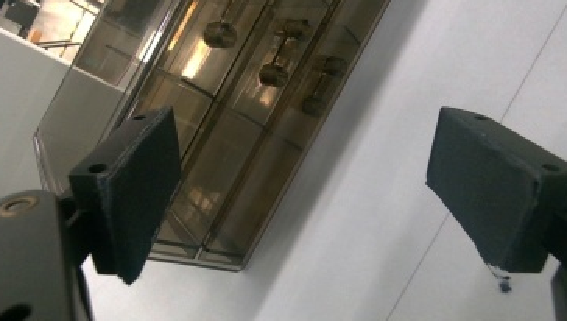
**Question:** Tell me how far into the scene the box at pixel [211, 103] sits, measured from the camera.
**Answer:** Approx. 15.2 centimeters

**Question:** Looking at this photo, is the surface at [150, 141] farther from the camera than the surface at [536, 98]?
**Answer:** No

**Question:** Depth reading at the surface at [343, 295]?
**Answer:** Approx. 15.9 centimeters

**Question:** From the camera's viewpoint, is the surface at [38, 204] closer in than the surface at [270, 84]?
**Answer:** Yes

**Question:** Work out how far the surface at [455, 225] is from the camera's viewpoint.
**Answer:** Approx. 13.9 centimeters

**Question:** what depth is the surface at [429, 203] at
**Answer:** Approx. 14.8 centimeters

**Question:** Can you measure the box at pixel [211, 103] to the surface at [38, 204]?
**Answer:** Approx. 9.4 centimeters

